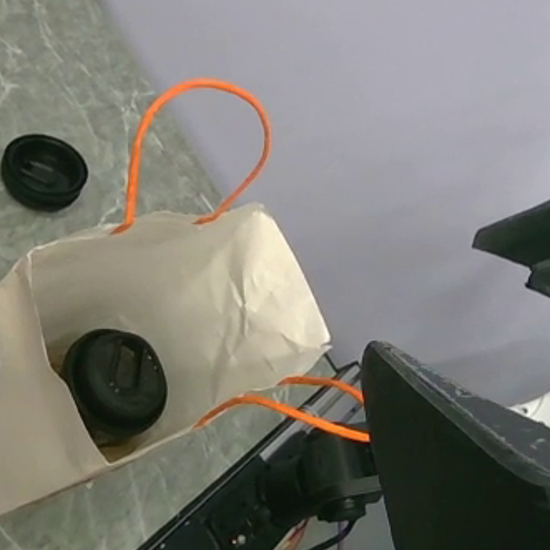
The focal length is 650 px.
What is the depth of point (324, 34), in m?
0.83
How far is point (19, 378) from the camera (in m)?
0.33
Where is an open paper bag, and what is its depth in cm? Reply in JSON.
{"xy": [190, 289], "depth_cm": 51.9}
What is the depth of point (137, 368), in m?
0.52
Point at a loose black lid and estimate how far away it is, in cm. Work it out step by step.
Pixel: (42, 171)
Edge pixels: (3, 153), (80, 192)
Size in pixels = sqrt((80 - 3)^2 + (192 - 153)^2) = 86 px
True size ≈ 8.9 cm
Distance from the camera = focal length * true size / size in pixels = 650 * 8.9 / 86 = 67.3 cm
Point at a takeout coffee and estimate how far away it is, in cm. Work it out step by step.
Pixel: (117, 383)
Edge pixels: (93, 332), (141, 432)
Size in pixels = sqrt((141 - 93)^2 + (432 - 332)^2) = 111 px
True size ≈ 8.6 cm
Distance from the camera = focal length * true size / size in pixels = 650 * 8.6 / 111 = 50.4 cm
